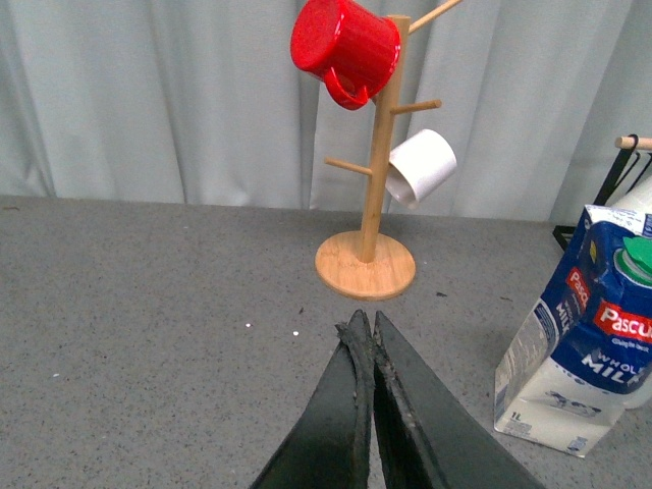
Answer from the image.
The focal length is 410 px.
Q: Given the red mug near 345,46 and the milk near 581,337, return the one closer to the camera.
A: the milk
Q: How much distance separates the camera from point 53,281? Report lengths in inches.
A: 19.2 inches
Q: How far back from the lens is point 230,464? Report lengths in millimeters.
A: 327 millimeters
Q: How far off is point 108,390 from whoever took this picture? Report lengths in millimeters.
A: 373 millimeters
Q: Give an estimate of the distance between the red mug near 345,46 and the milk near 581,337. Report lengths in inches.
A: 10.8 inches
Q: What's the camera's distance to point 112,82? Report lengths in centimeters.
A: 53.8 centimeters
